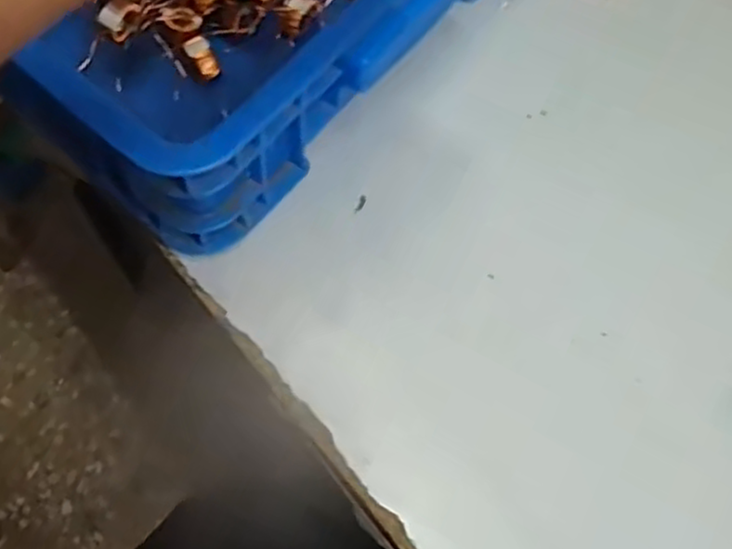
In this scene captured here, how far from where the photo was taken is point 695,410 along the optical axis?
37.0 centimetres

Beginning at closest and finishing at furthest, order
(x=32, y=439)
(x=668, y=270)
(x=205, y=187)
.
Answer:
(x=205, y=187) → (x=668, y=270) → (x=32, y=439)

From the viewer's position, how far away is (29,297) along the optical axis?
1.087m

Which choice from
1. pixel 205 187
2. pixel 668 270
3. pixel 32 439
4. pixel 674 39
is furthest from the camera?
pixel 32 439

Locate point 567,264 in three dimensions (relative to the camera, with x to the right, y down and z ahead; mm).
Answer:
(102, -9, 392)

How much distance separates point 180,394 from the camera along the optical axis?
1079 millimetres

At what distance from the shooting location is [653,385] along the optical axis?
37.2 centimetres

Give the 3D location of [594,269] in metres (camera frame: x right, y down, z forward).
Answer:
(0.116, -0.006, 0.392)

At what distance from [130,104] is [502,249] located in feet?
0.717

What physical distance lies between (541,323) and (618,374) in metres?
0.041

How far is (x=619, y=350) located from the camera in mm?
376

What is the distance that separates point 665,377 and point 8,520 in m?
0.910

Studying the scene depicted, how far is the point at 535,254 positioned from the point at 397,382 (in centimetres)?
10.0

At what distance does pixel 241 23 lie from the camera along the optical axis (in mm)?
399

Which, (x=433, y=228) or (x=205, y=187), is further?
(x=433, y=228)

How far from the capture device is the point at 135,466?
1047 millimetres

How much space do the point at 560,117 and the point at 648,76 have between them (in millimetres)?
65

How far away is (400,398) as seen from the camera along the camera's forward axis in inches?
14.48

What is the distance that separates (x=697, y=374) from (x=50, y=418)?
0.903 m

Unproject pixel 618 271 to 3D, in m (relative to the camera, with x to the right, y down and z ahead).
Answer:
(0.128, -0.005, 0.393)

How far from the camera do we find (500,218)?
401 millimetres

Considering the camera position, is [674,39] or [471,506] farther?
[674,39]

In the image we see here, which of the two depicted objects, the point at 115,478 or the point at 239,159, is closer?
the point at 239,159
